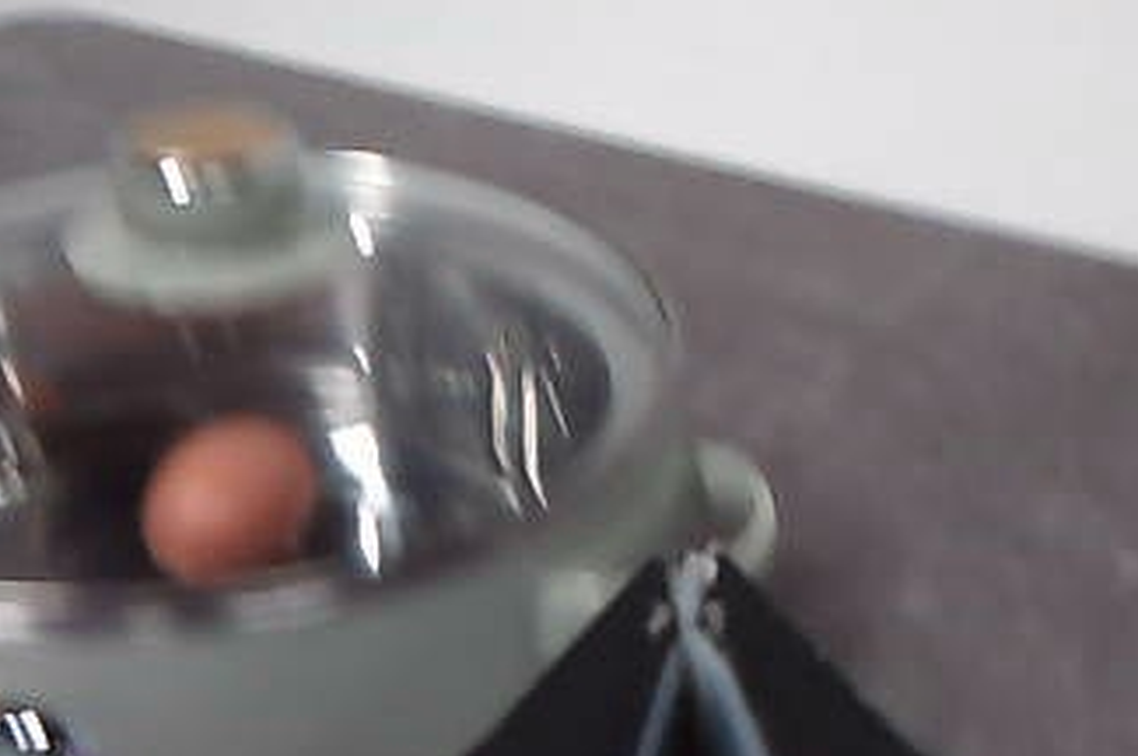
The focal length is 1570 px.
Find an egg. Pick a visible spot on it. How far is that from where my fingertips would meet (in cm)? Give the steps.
Where the fingertips would meet: pixel (688, 596), depth ≈ 13.4 cm
Egg: pixel (229, 498), depth ≈ 44.0 cm
Ahead = object depth − fingertip depth = 44.0 − 13.4 = 30.6 cm
Right of the fingertips ≈ -12.8 cm
Down from the fingertips ≈ 3.2 cm
Total distance = √(ahead² + right² + down²) = √(30.6² + (-12.8)² + 3.2²) = 33.3 cm
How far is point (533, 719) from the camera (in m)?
0.099
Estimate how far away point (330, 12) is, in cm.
100.0
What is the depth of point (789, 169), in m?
0.902
